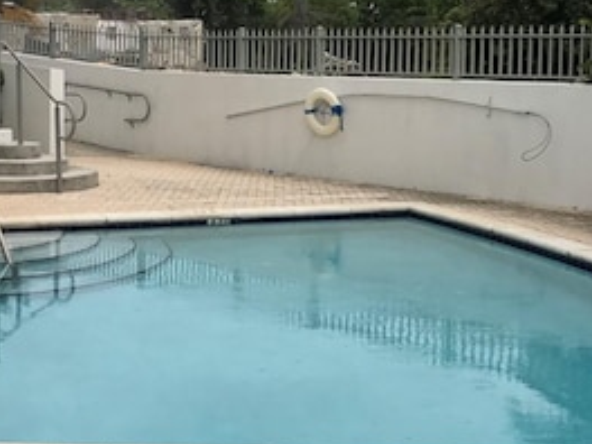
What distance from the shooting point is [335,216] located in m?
12.9

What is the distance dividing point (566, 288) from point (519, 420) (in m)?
3.27

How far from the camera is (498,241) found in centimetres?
1142

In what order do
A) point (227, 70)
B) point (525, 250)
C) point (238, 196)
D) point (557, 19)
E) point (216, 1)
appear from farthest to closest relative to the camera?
1. point (216, 1)
2. point (557, 19)
3. point (227, 70)
4. point (238, 196)
5. point (525, 250)

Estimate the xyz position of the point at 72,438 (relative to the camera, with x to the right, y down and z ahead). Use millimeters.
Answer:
(-1231, 1189, 6140)

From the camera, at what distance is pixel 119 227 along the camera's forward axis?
11683mm

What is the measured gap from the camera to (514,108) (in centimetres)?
1351

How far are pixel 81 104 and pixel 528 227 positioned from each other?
11478 mm

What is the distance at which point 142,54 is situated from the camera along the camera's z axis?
1948 centimetres

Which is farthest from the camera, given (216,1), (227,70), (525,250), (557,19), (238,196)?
(216,1)

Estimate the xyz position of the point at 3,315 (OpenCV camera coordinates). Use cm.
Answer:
(-228, 72, 863)

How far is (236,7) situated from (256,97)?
150 ft

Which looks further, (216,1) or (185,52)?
(216,1)

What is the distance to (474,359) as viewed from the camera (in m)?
7.98

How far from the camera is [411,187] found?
1494 centimetres

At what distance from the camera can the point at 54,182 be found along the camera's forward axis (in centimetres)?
1367

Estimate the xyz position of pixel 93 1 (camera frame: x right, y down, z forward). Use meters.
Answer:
(-11.21, -12.21, 60.36)

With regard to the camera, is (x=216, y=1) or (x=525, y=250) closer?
(x=525, y=250)

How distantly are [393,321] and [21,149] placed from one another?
700cm

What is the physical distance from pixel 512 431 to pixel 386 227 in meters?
6.40

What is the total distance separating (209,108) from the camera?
17.5 m

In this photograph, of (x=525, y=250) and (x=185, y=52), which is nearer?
(x=525, y=250)

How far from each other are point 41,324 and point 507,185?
7.08 metres
